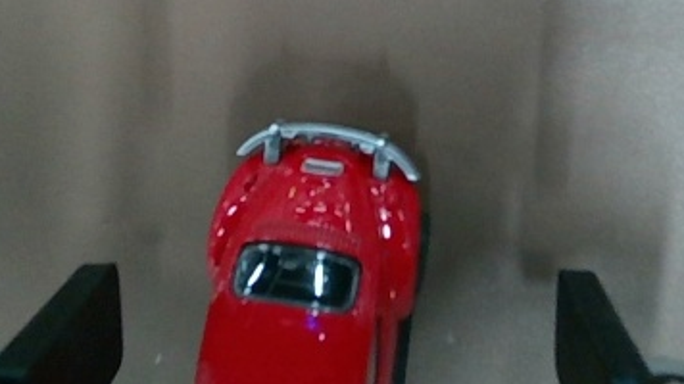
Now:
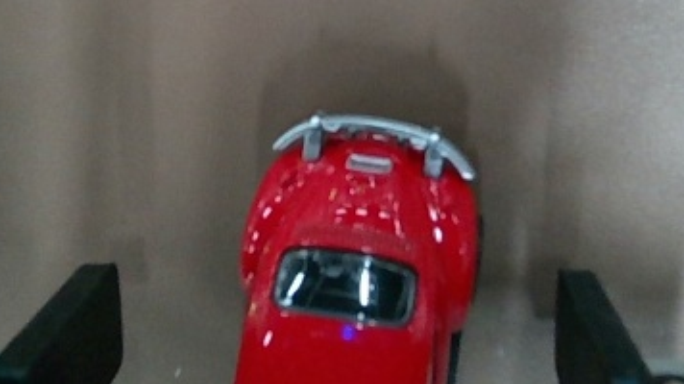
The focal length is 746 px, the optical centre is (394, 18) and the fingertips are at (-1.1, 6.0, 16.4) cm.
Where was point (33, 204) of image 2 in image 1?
[36, 200]
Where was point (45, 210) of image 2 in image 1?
[47, 206]
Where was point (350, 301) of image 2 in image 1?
[306, 291]
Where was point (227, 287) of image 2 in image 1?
[200, 279]
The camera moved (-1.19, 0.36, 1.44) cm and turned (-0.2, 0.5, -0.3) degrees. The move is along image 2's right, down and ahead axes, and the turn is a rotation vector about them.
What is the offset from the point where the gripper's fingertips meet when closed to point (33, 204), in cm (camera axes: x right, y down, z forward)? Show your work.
Match in image 1: (36, 200)
Lens distortion: too large to triangulate
Depth ≈ 16.5 cm
Right of the camera = (x − centre x) × depth ÷ focal length = (33 − 394) × 16.5 ÷ 746 = -8.0 cm
Down from the camera = (y − centre y) × depth ÷ focal length = (204 − 18) × 16.5 ÷ 746 = 4.1 cm
From the fingertips = (right, down, depth) − fingertips = (-8.0, 4.1, 16.5) − (-1.1, 6.0, 16.4) = (-6.9, -1.9, 0.1) cm
Would the fingertips close on that exact spot? no
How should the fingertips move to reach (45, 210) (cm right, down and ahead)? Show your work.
Match in image 1: (47, 206)
Lens distortion: small
With the camera's turn undone = (47, 206) rotated by (0.2, -0.5, 0.3) degrees = (38, 202)
Shift in y = 202 − 210 = -8 px, too small to triangulate
Depth ≈ 16.5 cm
Right of the camera = (x − centre x) × depth ÷ focal length = (45 − 394) × 16.5 ÷ 746 = -7.7 cm
Down from the camera = (y − centre y) × depth ÷ focal length = (210 − 18) × 16.5 ÷ 746 = 4.2 cm
From the fingertips = (right, down, depth) − fingertips = (-7.7, 4.2, 16.5) − (-1.1, 6.0, 16.4) = (-6.6, -1.8, 0.1) cm
Would the fingertips close on that exact spot? no
